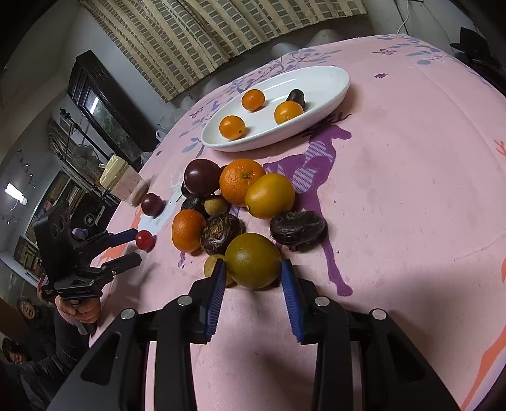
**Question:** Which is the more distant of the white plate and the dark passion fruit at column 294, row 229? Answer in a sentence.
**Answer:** Between the white plate and the dark passion fruit at column 294, row 229, the one lying at greater depth is the white plate.

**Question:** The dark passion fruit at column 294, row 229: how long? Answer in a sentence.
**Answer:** The longest measurement of the dark passion fruit at column 294, row 229 is around 3.5 centimeters.

